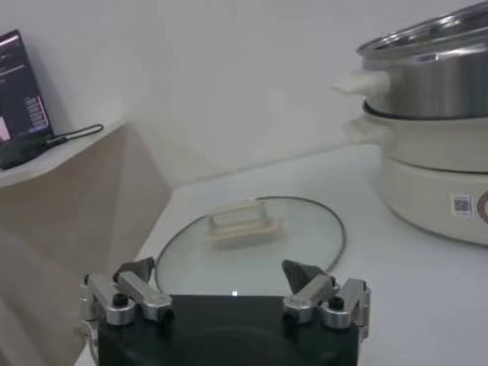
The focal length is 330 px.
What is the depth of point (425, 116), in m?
0.319
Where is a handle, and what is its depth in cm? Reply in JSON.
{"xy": [367, 83], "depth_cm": 35.1}
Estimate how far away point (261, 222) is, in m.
0.470
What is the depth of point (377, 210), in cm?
46.6
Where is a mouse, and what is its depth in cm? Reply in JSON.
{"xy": [20, 150], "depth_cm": 57.0}
